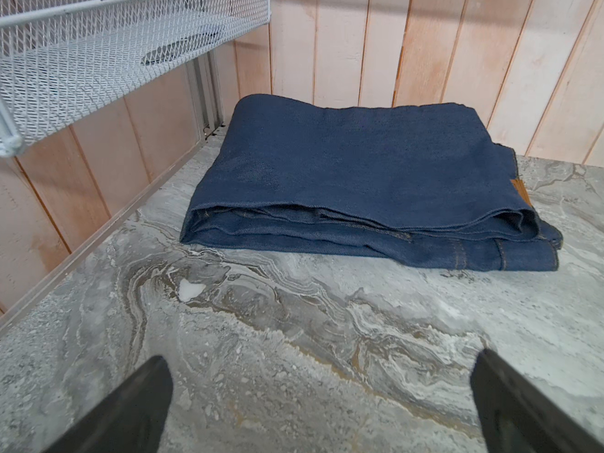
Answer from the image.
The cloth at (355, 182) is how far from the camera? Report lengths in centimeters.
31.5 cm.
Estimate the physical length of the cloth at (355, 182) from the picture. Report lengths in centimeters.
30.5 cm.
